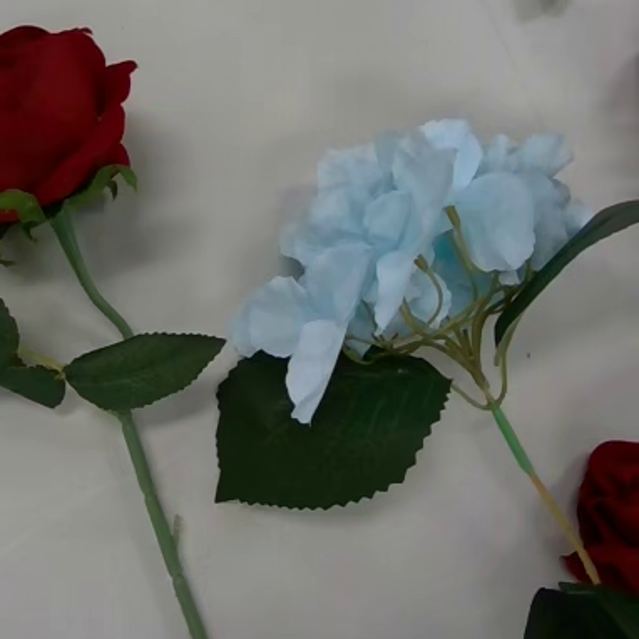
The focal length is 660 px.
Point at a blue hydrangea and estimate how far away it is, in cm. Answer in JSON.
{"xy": [375, 236], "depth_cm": 23.2}
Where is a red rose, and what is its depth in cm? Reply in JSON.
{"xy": [46, 116], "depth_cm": 21.7}
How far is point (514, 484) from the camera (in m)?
0.306
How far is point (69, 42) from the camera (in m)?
0.224
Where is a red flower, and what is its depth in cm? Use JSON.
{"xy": [609, 492], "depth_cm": 28.2}
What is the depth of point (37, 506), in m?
0.257
